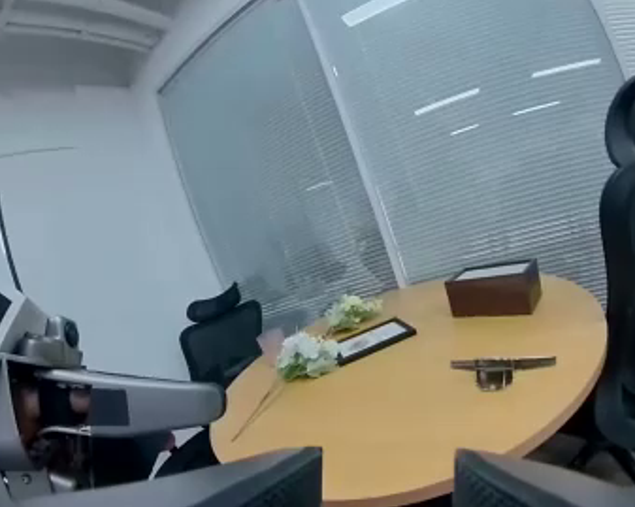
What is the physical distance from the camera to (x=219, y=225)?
1.696m

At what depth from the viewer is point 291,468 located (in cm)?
7.2

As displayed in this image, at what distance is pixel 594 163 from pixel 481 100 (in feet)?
1.562

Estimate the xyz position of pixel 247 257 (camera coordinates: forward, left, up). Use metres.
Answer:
(1.631, 0.391, -0.016)

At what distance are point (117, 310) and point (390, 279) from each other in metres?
1.378

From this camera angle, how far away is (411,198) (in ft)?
3.677

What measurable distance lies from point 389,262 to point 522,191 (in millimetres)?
621

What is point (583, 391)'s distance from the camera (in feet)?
0.757

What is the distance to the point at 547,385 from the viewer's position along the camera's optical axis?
271mm

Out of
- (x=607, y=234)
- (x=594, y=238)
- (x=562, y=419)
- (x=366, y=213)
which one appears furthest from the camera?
(x=366, y=213)

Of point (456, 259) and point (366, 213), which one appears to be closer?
point (456, 259)

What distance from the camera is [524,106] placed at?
83.4cm

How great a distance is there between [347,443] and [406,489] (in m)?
0.130

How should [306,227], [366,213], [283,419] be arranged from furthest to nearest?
1. [306,227]
2. [366,213]
3. [283,419]

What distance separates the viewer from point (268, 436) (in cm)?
44.1

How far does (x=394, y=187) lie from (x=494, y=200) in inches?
15.80

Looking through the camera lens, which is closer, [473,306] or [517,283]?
[517,283]

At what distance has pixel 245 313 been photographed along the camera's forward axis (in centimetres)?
151.2

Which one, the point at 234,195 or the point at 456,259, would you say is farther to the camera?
the point at 234,195

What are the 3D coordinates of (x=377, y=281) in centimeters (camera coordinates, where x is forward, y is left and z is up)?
(127.1, -27.2, -12.5)

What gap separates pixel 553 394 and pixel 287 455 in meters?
0.367

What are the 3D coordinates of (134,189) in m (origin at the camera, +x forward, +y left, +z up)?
(1.593, 1.053, 0.391)

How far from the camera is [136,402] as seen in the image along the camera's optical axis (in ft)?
0.433
